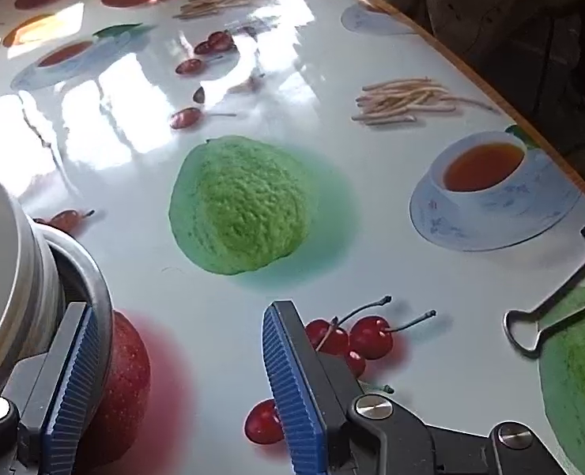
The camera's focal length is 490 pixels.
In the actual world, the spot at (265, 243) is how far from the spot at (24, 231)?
116 millimetres.
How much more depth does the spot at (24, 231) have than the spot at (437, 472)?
57 millimetres.
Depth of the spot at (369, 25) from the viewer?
318 millimetres.
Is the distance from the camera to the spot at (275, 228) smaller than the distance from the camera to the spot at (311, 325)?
No.
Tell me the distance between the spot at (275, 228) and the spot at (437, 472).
166 millimetres.
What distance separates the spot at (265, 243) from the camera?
225 millimetres.
